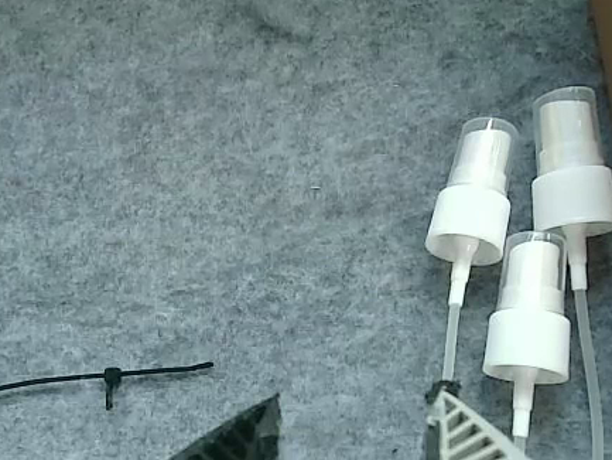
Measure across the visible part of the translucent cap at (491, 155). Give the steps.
Physical size ~ 1.5 cm
Opposite edges: (458, 148), (509, 159)
Size in the image = sqrt((509 - 458)**2 + (159 - 148)**2) = 52 px
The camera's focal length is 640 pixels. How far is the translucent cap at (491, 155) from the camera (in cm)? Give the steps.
Depth = focal length * physical size / size in the image = 640 * 1.5 / 52 = 18.5 cm
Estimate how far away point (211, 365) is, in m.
0.206
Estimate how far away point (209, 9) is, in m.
0.239
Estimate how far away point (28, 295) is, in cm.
22.6
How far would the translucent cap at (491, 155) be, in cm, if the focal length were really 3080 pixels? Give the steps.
Depth = focal length * physical size / size in the image = 3080 * 1.5 / 52 = 88.8 cm
